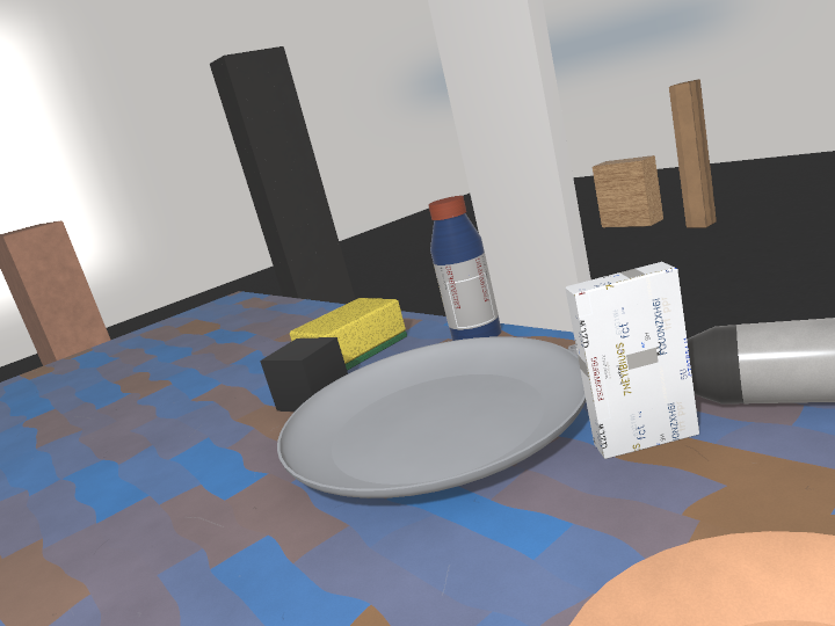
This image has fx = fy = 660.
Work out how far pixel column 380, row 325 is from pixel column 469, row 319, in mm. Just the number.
90
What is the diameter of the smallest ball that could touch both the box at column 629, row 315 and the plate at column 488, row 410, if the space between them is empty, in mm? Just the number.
8
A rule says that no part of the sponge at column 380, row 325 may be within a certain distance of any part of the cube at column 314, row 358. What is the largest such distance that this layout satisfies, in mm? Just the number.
19
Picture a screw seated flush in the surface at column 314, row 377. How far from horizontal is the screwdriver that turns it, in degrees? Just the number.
0
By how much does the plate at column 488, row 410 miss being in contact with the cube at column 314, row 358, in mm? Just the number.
8
